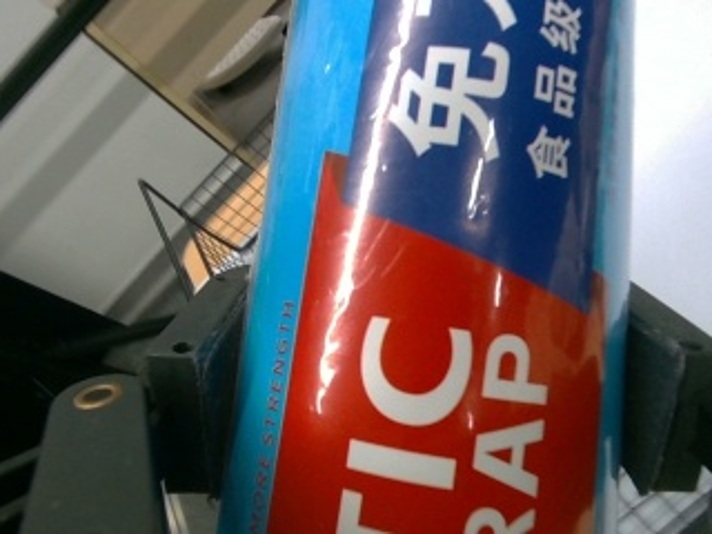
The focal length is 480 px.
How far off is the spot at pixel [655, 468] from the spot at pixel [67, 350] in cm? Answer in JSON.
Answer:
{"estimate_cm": 129.8}
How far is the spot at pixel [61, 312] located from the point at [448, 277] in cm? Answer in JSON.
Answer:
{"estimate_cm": 141.6}
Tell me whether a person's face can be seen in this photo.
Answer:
No, there isn't one.
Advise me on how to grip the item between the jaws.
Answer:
Hold it firmly without crushing it.
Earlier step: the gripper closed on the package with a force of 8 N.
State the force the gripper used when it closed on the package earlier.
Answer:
The gripper closed with a force of 8 N.
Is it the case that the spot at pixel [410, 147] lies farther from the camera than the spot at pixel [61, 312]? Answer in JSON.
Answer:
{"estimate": false}
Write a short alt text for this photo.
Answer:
Gripper holding a colourful printed package
